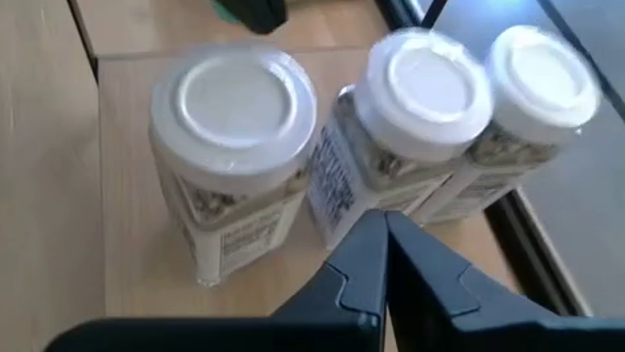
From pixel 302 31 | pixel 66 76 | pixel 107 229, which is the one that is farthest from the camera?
pixel 302 31

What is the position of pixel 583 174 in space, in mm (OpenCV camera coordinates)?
(925, -6, 1395)

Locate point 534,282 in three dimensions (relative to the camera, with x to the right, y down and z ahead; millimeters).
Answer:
(139, 67, 261)

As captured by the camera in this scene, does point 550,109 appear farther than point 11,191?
No

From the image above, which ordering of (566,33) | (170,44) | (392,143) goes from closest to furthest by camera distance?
1. (392,143)
2. (170,44)
3. (566,33)

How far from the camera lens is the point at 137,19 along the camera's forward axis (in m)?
0.312

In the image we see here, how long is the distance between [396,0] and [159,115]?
0.295 meters

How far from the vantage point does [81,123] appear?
0.269 m

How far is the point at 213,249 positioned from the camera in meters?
0.153

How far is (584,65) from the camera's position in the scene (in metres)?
0.154

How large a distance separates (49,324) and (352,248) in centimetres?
20.2

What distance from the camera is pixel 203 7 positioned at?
0.329 metres

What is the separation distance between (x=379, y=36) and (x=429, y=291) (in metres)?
0.317

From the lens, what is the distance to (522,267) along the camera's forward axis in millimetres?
267

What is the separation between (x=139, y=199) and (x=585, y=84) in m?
0.196

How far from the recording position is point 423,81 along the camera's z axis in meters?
0.134

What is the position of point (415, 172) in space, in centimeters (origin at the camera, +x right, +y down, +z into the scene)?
(3.5, -0.1, 14.5)

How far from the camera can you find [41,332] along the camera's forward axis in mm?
219

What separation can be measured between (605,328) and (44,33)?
0.344 m

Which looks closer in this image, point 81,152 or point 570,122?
point 570,122

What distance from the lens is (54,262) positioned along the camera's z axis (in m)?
0.233

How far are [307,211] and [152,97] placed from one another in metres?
0.122

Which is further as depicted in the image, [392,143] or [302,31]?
[302,31]
